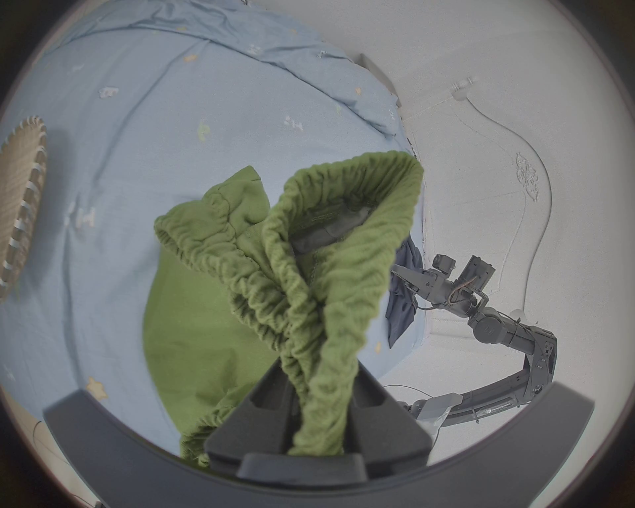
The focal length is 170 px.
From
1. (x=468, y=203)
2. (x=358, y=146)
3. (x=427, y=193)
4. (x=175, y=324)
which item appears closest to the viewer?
(x=175, y=324)

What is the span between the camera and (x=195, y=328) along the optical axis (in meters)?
0.170

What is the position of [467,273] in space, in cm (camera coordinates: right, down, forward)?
(29.3, 3.6, 26.6)

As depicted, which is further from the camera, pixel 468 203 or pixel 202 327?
pixel 468 203

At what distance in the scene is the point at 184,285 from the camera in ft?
0.571

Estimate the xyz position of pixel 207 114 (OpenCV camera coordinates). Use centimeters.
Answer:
(-19.8, -25.2, 22.2)

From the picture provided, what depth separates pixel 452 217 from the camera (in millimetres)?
675

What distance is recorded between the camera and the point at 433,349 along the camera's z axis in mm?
654

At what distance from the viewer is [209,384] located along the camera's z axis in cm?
16.2

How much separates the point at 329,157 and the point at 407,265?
15.72 inches

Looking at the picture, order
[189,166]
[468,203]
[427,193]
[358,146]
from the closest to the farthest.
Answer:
[189,166], [358,146], [468,203], [427,193]

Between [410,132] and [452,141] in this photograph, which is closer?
[452,141]

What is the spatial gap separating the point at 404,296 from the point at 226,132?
0.632 m

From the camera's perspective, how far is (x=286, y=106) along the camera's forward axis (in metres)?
0.332

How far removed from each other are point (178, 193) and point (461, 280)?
50.6cm

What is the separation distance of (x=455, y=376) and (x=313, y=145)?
1.044 meters

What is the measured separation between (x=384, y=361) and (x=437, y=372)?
41.6 cm

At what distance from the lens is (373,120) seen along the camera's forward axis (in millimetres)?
546

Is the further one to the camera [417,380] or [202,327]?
[417,380]

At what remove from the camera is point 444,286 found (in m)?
0.275

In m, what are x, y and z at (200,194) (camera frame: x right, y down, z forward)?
(-0.175, -0.091, 0.220)

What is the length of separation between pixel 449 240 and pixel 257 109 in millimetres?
881

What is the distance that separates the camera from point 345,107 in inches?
19.11
